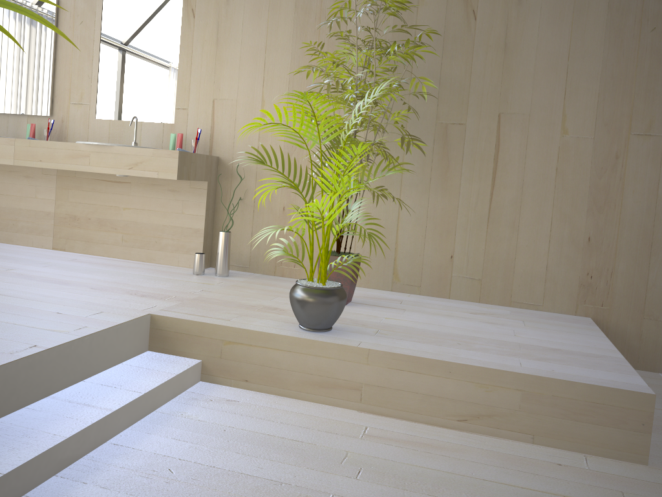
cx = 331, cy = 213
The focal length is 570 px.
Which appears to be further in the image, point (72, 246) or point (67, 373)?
point (72, 246)

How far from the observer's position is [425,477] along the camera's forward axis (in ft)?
6.09

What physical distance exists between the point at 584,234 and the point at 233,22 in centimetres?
264

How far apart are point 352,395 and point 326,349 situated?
0.21m

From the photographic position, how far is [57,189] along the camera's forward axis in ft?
13.6

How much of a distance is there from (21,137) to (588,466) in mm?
4306

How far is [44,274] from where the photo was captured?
3284mm

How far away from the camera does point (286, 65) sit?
150 inches

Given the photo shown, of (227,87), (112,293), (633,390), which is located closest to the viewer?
(633,390)

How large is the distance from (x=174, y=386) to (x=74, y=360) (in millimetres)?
399

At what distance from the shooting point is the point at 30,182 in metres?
4.22

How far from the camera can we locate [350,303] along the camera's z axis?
10.5ft

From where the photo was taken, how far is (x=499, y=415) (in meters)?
2.20

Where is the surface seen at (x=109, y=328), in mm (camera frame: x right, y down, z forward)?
(-894, 461, 2311)

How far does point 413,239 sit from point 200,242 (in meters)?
1.43

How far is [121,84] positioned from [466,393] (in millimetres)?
3245

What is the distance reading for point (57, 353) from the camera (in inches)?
80.0

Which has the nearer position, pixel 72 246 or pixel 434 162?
pixel 434 162

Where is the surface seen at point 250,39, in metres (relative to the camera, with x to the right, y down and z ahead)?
(-0.54, -1.18, 3.87)

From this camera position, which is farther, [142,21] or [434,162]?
[142,21]

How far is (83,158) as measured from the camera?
3.62 m

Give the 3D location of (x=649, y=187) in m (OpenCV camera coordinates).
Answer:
(1.82, -0.15, 3.26)

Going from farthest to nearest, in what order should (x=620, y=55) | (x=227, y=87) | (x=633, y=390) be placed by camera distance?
(x=227, y=87) → (x=620, y=55) → (x=633, y=390)
